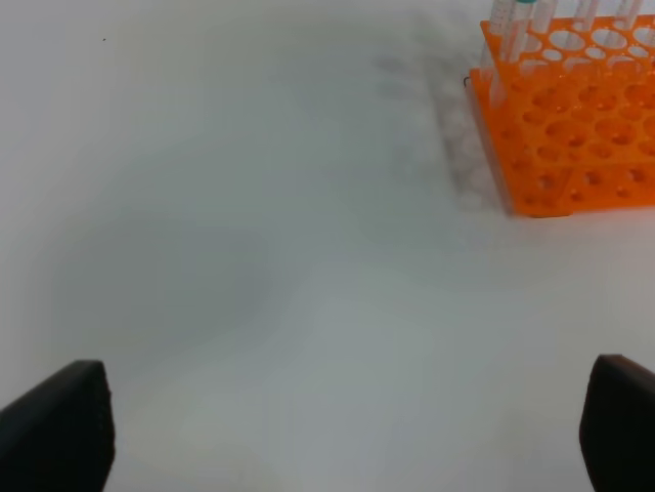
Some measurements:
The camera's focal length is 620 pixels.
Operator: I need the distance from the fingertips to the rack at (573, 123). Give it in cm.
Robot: 31.9 centimeters
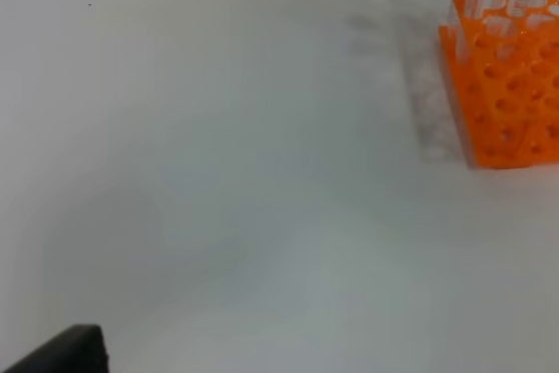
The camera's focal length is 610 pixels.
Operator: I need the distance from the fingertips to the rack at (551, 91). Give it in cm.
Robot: 31.1 centimeters
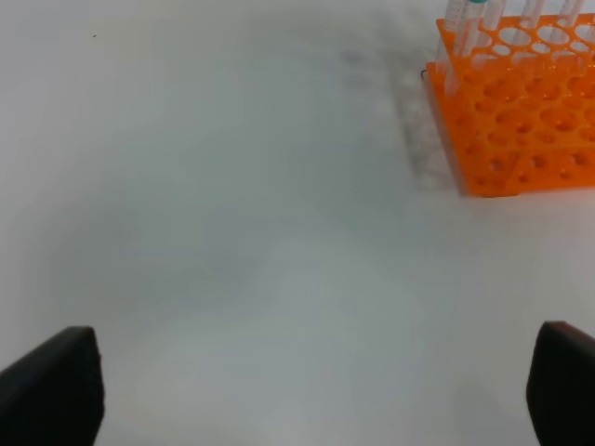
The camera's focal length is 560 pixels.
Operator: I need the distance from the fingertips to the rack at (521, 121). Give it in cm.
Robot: 31.4 centimeters
